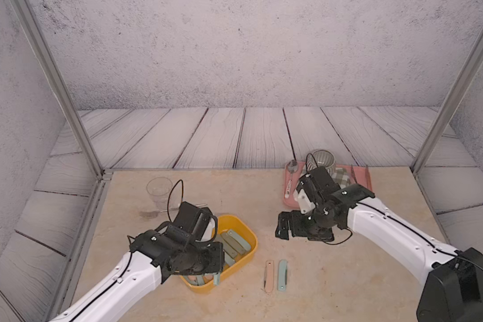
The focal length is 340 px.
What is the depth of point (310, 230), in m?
0.771
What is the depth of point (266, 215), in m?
1.112
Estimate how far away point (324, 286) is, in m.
0.941
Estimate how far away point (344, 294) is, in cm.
92.5
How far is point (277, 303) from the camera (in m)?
0.912
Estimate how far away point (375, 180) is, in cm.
120.0
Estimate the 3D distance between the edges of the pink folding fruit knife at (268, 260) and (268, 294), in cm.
9.7
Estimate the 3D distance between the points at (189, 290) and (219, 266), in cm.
28.2
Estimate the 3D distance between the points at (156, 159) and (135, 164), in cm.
8.1
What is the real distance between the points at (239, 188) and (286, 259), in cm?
32.0
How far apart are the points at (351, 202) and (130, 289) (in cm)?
41.0
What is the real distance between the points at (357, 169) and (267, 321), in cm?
64.2
